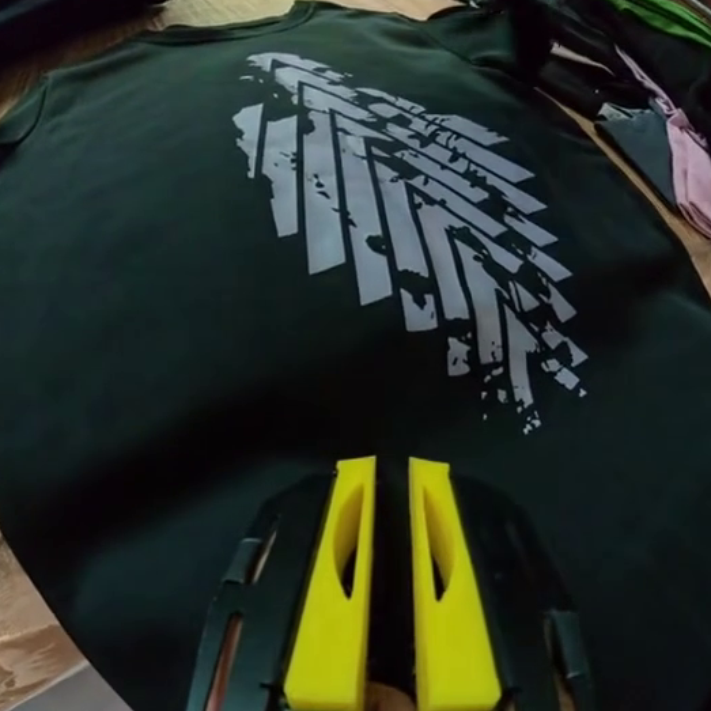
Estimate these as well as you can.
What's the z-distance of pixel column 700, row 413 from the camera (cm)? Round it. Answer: 23 cm
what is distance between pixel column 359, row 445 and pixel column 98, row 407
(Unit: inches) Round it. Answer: 5 in
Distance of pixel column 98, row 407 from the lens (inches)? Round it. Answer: 7 in
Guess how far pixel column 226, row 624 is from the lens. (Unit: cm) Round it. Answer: 6 cm
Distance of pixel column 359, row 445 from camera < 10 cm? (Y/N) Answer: N
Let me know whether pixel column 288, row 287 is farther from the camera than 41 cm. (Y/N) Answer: N
